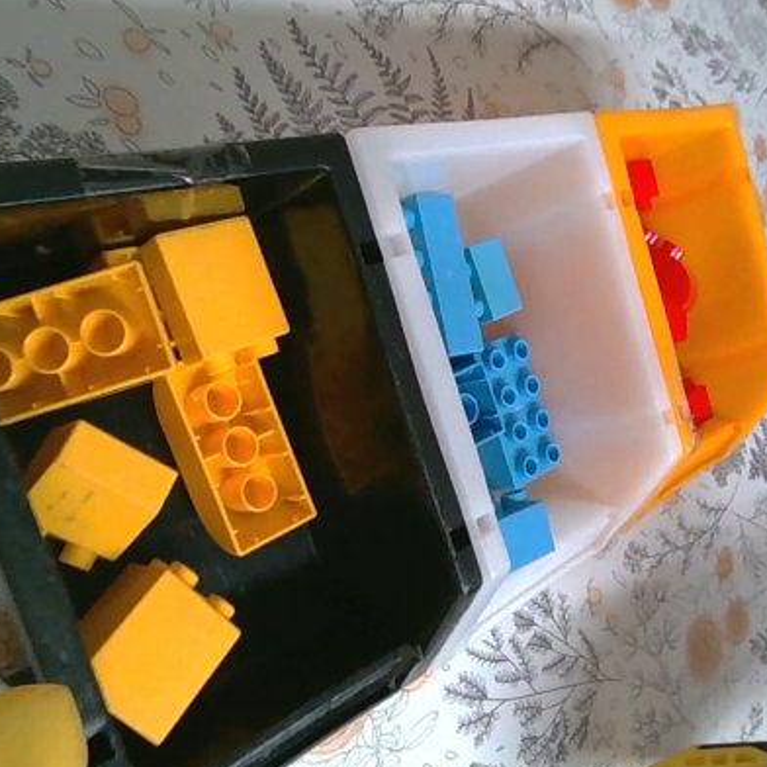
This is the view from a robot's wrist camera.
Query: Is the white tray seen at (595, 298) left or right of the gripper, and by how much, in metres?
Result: The TCP must translate sideways to align with the white tray seen at (595, 298), by 0.058 m right.
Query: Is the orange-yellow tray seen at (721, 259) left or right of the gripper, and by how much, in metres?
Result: The TCP must translate sideways to align with the orange-yellow tray seen at (721, 259), by 0.139 m right.
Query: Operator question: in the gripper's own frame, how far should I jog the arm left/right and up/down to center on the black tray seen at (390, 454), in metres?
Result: The alignment correction needed for the black tray seen at (390, 454) in the gripper's frame is 0.019 m left and 0.036 m down.
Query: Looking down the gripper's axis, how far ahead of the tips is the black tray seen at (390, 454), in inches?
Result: In the gripper's forward direction, the gap from the tips to the black tray seen at (390, 454) measures 5.5 in.
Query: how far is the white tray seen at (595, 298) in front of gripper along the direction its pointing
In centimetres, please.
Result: The approach depth from the fingertips to the white tray seen at (595, 298) is about 23.3 cm.
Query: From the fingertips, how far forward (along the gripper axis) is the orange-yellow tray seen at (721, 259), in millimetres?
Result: The approach depth from the fingertips to the orange-yellow tray seen at (721, 259) is about 322 mm.
